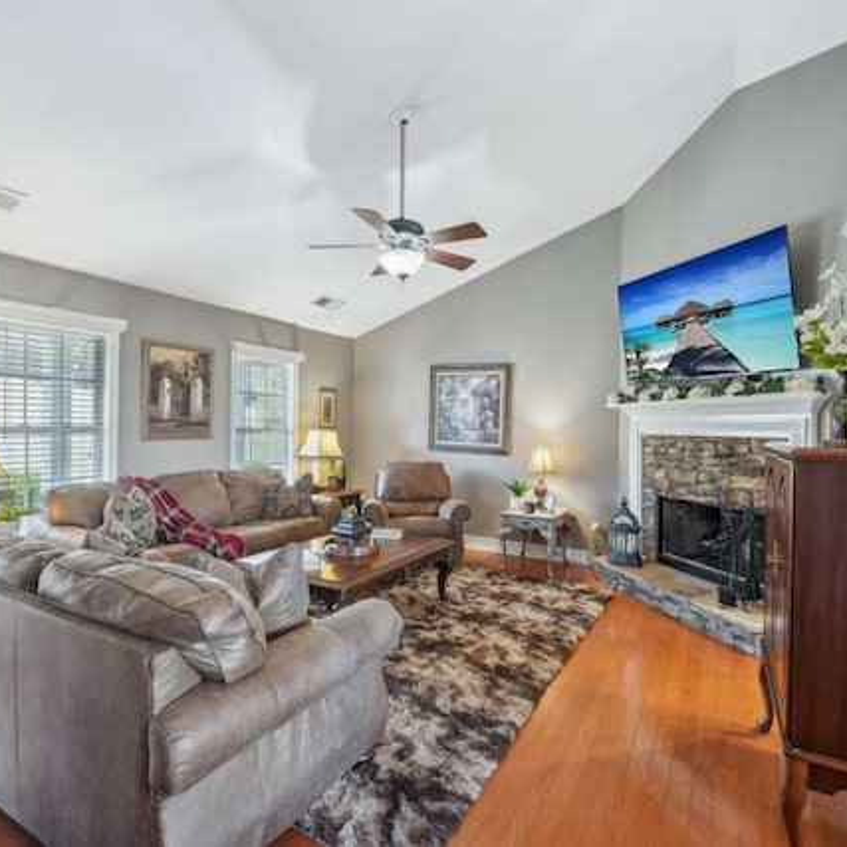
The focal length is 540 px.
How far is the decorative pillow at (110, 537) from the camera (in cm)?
212.3
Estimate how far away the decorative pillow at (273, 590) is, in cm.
189.3
